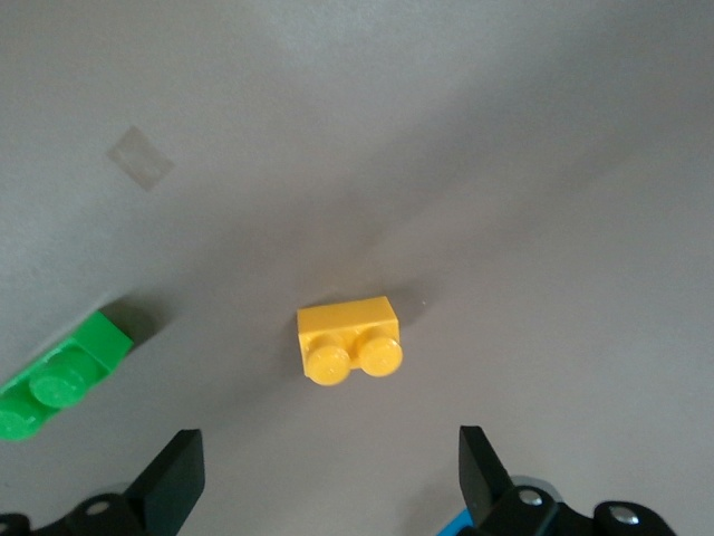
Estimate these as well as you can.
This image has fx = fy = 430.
Question: If I want the fingers aimed exactly at the yellow block, how do I shift them without going forward?
Answer: It needs 0.3 cm right and 1.4 cm up.

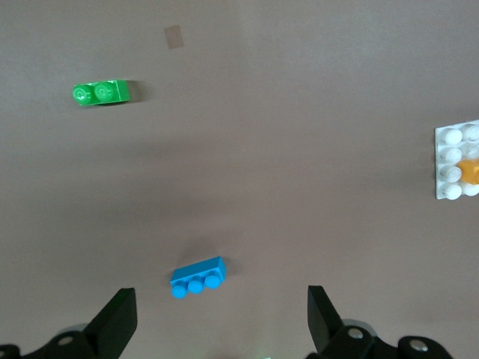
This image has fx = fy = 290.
Question: If I want the fingers aimed exactly at the green two-stud brick, how do I shift them without going forward?
Answer: It needs 17.3 cm left and 16.8 cm up.

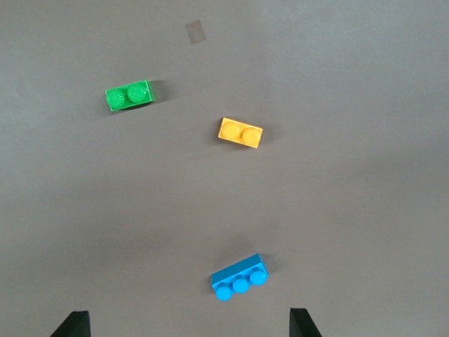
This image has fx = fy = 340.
Question: If I want the fingers aimed exactly at the yellow block, how do I shift them without going forward?
Answer: It needs 5.3 cm right and 11.5 cm up.

